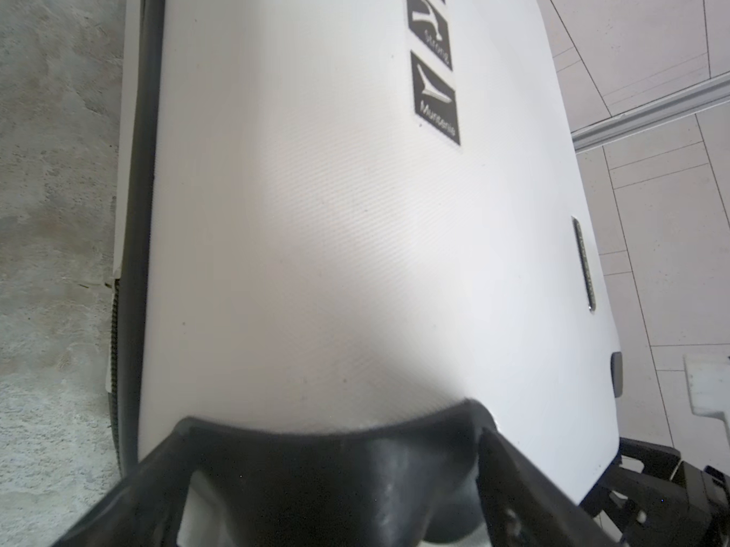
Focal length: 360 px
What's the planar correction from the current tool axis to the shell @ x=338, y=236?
0.2 cm to the right and 4.9 cm up
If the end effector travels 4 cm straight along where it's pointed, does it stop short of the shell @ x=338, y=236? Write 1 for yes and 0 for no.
0
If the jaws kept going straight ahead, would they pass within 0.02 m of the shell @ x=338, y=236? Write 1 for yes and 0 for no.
0
